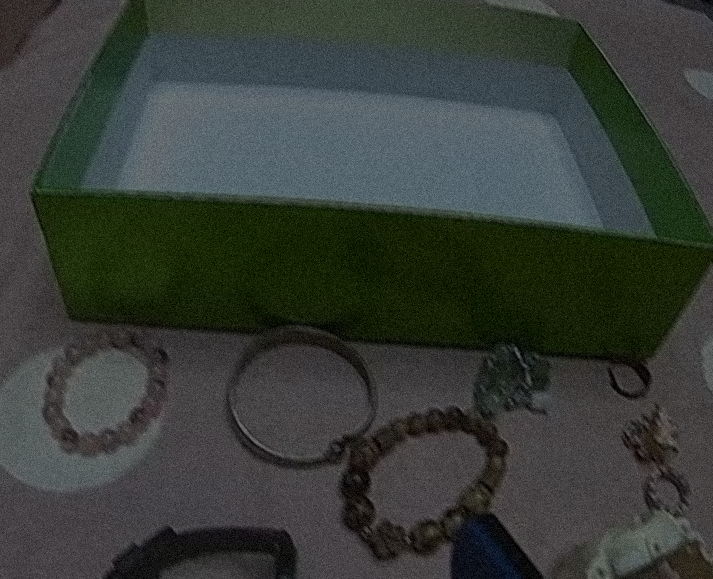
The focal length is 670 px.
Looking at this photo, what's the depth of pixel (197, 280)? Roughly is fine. Approximately 259 millimeters.
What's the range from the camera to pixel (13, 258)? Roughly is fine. Approximately 295 millimeters.
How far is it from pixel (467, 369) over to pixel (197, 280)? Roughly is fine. Approximately 120 millimeters.
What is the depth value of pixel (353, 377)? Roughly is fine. Approximately 275 millimeters.
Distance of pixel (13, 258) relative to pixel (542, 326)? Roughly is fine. Approximately 248 millimeters.
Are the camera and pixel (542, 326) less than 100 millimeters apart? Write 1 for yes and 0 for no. 0
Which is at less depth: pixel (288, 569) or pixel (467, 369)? Pixel (288, 569).
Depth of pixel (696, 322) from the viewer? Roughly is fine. Approximately 328 millimeters.
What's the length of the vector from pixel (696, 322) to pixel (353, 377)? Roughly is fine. Approximately 195 millimeters.
